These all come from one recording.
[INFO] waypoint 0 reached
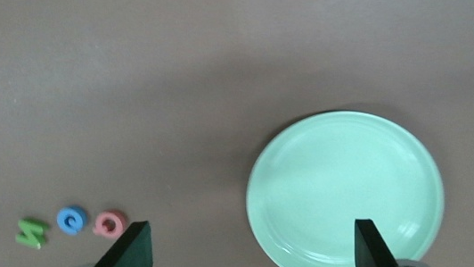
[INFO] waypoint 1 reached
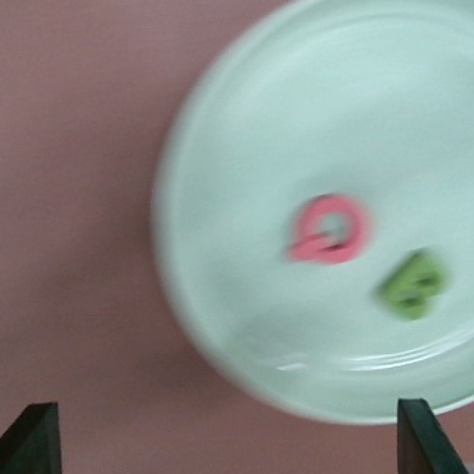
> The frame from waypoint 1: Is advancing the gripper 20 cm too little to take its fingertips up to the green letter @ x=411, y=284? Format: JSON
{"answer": false}
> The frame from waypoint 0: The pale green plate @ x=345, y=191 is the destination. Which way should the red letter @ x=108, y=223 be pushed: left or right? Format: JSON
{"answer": "right"}
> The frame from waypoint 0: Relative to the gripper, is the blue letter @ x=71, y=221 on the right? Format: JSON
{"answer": false}
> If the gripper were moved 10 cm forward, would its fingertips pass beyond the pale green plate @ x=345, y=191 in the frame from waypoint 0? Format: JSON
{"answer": false}
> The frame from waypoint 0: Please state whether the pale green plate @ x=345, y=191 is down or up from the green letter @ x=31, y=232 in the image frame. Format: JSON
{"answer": "up"}
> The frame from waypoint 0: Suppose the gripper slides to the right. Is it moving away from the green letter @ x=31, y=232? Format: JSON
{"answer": true}
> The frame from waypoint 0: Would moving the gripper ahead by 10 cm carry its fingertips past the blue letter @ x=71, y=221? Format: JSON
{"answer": false}
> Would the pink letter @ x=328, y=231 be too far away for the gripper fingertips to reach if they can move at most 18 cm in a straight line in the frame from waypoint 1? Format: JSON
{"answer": false}
